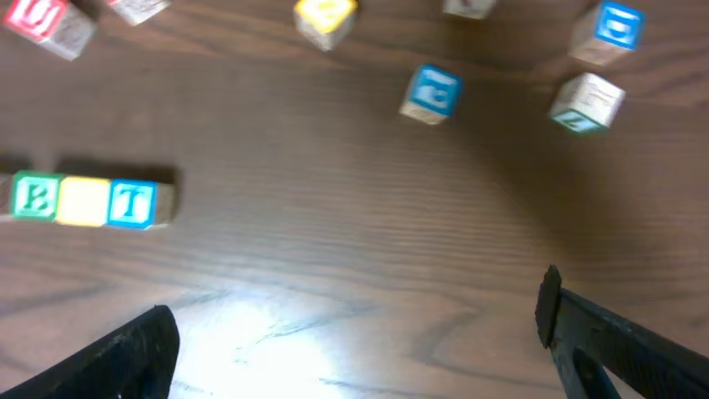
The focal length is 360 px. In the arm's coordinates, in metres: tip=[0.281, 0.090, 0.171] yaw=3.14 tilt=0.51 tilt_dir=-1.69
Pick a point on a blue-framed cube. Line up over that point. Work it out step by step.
Blue-framed cube: pixel (134, 193)
Going straight down, the gripper lands at: (336, 261)
Error right in the image ≈ -0.135 m
Error up in the image ≈ 0.048 m
Image right, in the arm's axes = (cos(yaw), sin(yaw)) = (cos(3.14), sin(3.14)) = (-1.000, 0.002)
Image up, in the arm's axes = (-sin(yaw), cos(yaw)) = (-0.002, -1.000)
Move = error right × image right + error up × image up = -0.135 × (-1.000, 0.002) + 0.048 × (-0.002, -1.000) = (0.135, -0.048) m
Goal = tip + move = (0.281, 0.090) + (0.135, -0.048) = (0.416, 0.042) m
Length of the move = √(0.135² + (-0.048)²) = 0.143 m
Lined up to begin with (within 0.02 m)? 0.143 ≥ 0.02, so no
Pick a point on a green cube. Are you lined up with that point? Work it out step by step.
Green cube: pixel (36, 186)
Going straight down, the gripper lands at: (336, 261)
Error right in the image ≈ -0.199 m
Error up in the image ≈ 0.053 m
Image right, in the arm's axes = (cos(yaw), sin(yaw)) = (cos(3.14), sin(3.14)) = (-1.000, 0.002)
Image up, in the arm's axes = (-sin(yaw), cos(yaw)) = (-0.002, -1.000)
Move = error right × image right + error up × image up = -0.199 × (-1.000, 0.002) + 0.053 × (-0.002, -1.000) = (0.199, -0.053) m
Goal = tip + move = (0.281, 0.090) + (0.199, -0.053) = (0.480, 0.037) m
Length of the move = √(0.199² + (-0.053)²) = 0.206 m
Lined up (within 0.02 m)? 0.206 ≥ 0.02, so no
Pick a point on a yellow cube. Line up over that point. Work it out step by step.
Yellow cube: pixel (318, 28)
Going straight down, the gripper lands at: (336, 261)
Error right in the image ≈ -0.015 m
Error up in the image ≈ 0.166 m
Image right, in the arm's axes = (cos(yaw), sin(yaw)) = (cos(3.14), sin(3.14)) = (-1.000, 0.002)
Image up, in the arm's axes = (-sin(yaw), cos(yaw)) = (-0.002, -1.000)
Move = error right × image right + error up × image up = -0.015 × (-1.000, 0.002) + 0.166 × (-0.002, -1.000) = (0.015, -0.166) m
Goal = tip + move = (0.281, 0.090) + (0.015, -0.166) = (0.296, -0.076) m
Length of the move = √(0.015² + (-0.166)²) = 0.167 m
Lined up to begin with (within 0.02 m)? 0.167 ≥ 0.02, so no
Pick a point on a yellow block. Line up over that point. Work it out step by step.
Yellow block: pixel (84, 192)
Going straight down, the gripper lands at: (336, 261)
Error right in the image ≈ -0.168 m
Error up in the image ≈ 0.049 m
Image right, in the arm's axes = (cos(yaw), sin(yaw)) = (cos(3.14), sin(3.14)) = (-1.000, 0.002)
Image up, in the arm's axes = (-sin(yaw), cos(yaw)) = (-0.002, -1.000)
Move = error right × image right + error up × image up = -0.168 × (-1.000, 0.002) + 0.049 × (-0.002, -1.000) = (0.168, -0.049) m
Goal = tip + move = (0.281, 0.090) + (0.168, -0.049) = (0.449, 0.041) m
Length of the move = √(0.168² + (-0.049)²) = 0.175 m
Lined up to begin with (within 0.02 m)? 0.175 ≥ 0.02, so no
